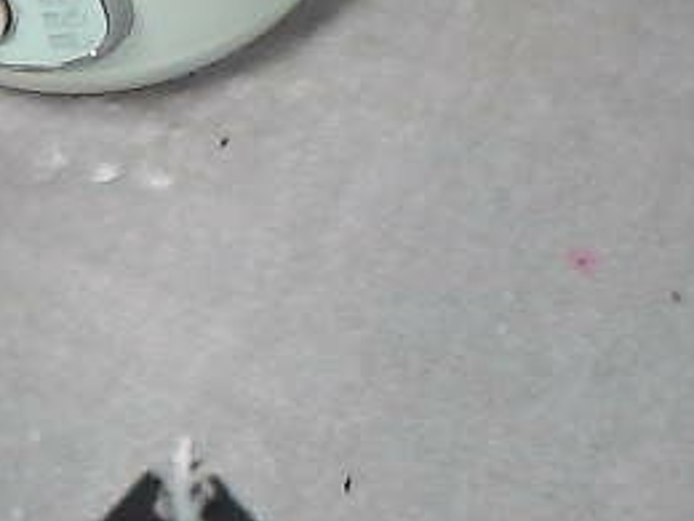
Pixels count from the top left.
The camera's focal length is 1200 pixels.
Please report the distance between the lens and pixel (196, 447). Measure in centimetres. Approximately 45.6 centimetres.
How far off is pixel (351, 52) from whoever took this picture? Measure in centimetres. Approximately 55.0 centimetres.
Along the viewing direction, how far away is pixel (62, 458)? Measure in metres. Approximately 0.453 metres.
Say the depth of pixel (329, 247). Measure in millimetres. Approximately 499 millimetres.
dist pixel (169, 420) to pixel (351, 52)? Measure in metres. Approximately 0.193 metres.
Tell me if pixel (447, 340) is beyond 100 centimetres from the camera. No.
